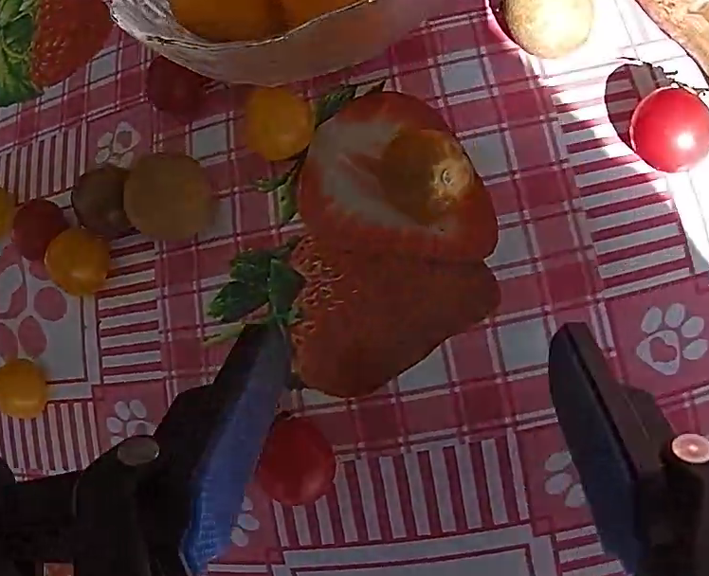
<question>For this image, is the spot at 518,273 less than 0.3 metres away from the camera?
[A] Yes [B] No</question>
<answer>A</answer>
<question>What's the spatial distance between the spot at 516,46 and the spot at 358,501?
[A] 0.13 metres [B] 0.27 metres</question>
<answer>A</answer>
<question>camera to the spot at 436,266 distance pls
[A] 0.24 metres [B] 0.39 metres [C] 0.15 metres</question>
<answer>C</answer>
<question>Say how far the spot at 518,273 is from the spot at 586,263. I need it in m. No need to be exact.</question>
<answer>0.02 metres</answer>
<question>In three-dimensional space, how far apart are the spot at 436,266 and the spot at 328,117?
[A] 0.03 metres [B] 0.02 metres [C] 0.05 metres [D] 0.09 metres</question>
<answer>C</answer>
